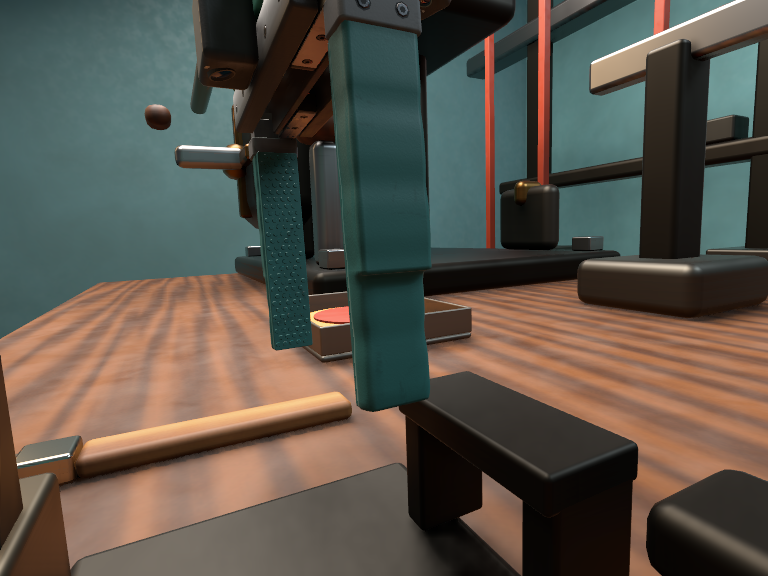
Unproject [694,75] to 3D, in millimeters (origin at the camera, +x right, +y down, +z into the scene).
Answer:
(472, -323, 650)

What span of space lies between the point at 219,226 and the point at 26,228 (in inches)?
35.67

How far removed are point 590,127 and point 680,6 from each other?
775 mm

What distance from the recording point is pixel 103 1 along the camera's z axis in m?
2.191

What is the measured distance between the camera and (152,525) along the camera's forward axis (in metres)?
0.205

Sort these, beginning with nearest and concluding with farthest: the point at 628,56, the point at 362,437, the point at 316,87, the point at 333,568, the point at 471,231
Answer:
1. the point at 333,568
2. the point at 316,87
3. the point at 362,437
4. the point at 628,56
5. the point at 471,231

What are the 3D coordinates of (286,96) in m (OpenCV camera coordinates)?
(-0.051, -0.100, 0.224)

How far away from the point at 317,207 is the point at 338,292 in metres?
0.227

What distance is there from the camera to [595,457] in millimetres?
116

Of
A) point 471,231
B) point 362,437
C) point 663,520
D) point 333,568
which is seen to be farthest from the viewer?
point 471,231

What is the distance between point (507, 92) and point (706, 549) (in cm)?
378.7

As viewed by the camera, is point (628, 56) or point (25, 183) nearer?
point (628, 56)

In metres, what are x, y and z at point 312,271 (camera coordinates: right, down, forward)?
(-0.141, -0.032, 0.843)

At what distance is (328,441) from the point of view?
28.2 centimetres

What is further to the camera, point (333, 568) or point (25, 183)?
point (25, 183)

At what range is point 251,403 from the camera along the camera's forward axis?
13.91 inches

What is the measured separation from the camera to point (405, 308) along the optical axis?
0.139 meters

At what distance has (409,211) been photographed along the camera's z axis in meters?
0.134

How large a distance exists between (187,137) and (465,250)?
1811 mm

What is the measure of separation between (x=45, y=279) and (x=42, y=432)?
239.7 cm

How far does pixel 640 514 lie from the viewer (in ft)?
0.655

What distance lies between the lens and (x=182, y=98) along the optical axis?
2390 mm

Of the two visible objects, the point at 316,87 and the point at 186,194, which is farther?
the point at 186,194
